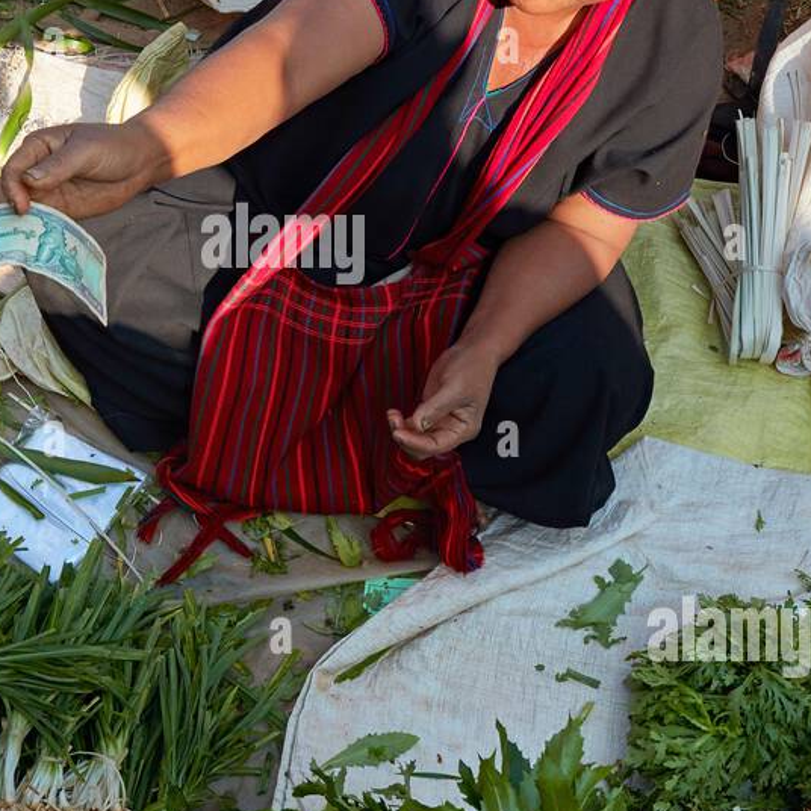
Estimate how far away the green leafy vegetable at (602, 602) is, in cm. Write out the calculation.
Opposite edges: (626, 560), (584, 639)
Physical size: about 16.0 cm
Size in the image = sqrt((626 - 584)^2 + (639 - 560)^2) = 89 px
Focal length: about 1380 px
Depth = focal length * physical size / size in the image = 1380 * 16.0 / 89 = 248.1 cm
